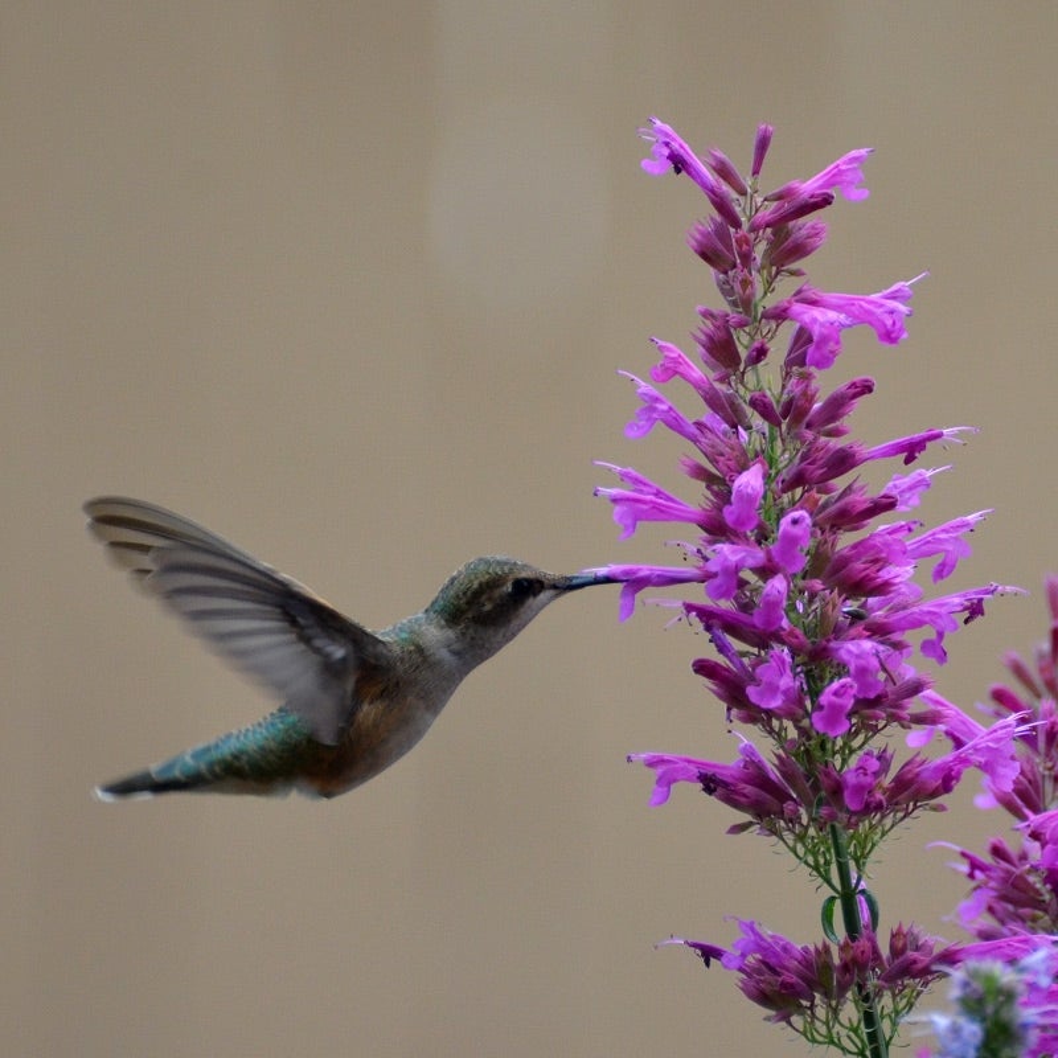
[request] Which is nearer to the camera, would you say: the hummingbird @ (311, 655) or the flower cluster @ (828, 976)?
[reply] Comparing the hummingbird @ (311, 655) with the flower cluster @ (828, 976), the nearer to the camera is the flower cluster.
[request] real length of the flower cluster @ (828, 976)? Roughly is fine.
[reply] The physical length of the flower cluster @ (828, 976) comes to roughly 4 centimetres.
